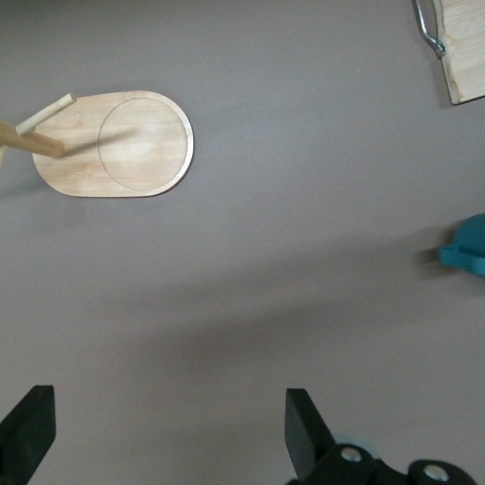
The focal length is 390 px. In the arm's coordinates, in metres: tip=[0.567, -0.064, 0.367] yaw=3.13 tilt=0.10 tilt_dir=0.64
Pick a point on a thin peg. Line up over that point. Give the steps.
Thin peg: pixel (68, 100)
Spot straight below the gripper: (210, 252)
Error right in the image ≈ -0.129 m
Error up in the image ≈ 0.173 m
Image right, in the arm's axes = (cos(yaw), sin(yaw)) = (cos(3.13), sin(3.13)) = (-1.000, 0.012)
Image up, in the arm's axes = (-sin(yaw), cos(yaw)) = (-0.012, -1.000)
Move = error right · image right + error up · image up = -0.129 · (-1.000, 0.012) + 0.173 · (-0.012, -1.000) = (0.127, -0.175) m
Goal = tip + move = (0.567, -0.064) + (0.127, -0.175) = (0.694, -0.239) m
Distance to move = √(0.127² + (-0.175)²) = 0.216 m
Lined up before the move (within 0.02 m)? 0.216 ≥ 0.02, so no
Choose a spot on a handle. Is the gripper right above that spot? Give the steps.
Handle: pixel (454, 257)
Spot straight below the gripper: (210, 252)
Error right in the image ≈ 0.287 m
Error up in the image ≈ 0.000 m
Image right, in the arm's axes = (cos(yaw), sin(yaw)) = (cos(3.13), sin(3.13)) = (-1.000, 0.012)
Image up, in the arm's axes = (-sin(yaw), cos(yaw)) = (-0.012, -1.000)
Move = error right · image right + error up · image up = 0.287 · (-1.000, 0.012) + 0.000 · (-0.012, -1.000) = (-0.287, 0.003) m
Goal = tip + move = (0.567, -0.064) + (-0.287, 0.003) = (0.280, -0.061) m
Distance to move = √((-0.287)² + 0.003²) = 0.287 m
Lined up (within 0.02 m)? 0.287 ≥ 0.02, so no
